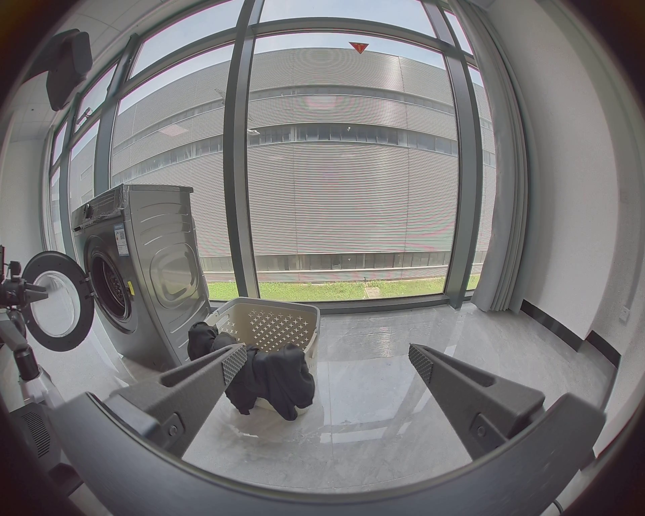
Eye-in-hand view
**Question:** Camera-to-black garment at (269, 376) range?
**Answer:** 37.9 cm.

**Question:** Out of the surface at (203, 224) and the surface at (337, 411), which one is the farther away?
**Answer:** The surface at (203, 224).

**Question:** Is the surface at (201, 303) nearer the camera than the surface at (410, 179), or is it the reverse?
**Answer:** The surface at (201, 303).

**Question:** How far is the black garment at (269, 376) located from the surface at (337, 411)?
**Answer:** 35.4 cm.

